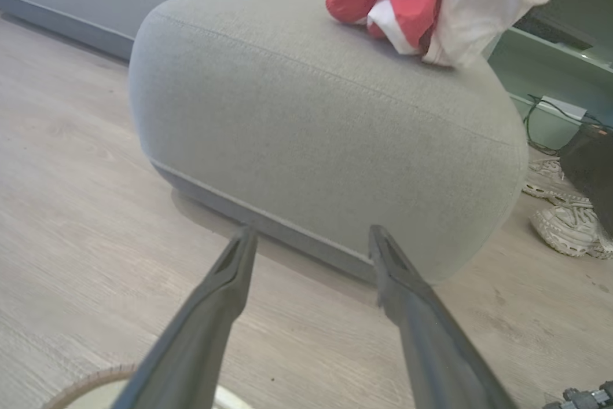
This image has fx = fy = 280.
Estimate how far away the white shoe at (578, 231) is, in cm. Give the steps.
Real span ≈ 14.8 cm
Opposite edges: (556, 250), (597, 217)
Apparent span = √((597 − 556)² + (250 − 217)²) = 53 px
Depth = focal length × real span ÷ apparent span = 280 × 14.8 ÷ 53 = 78.2 cm
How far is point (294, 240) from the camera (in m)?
0.492
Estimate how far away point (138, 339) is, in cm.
38.6
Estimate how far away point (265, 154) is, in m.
0.396
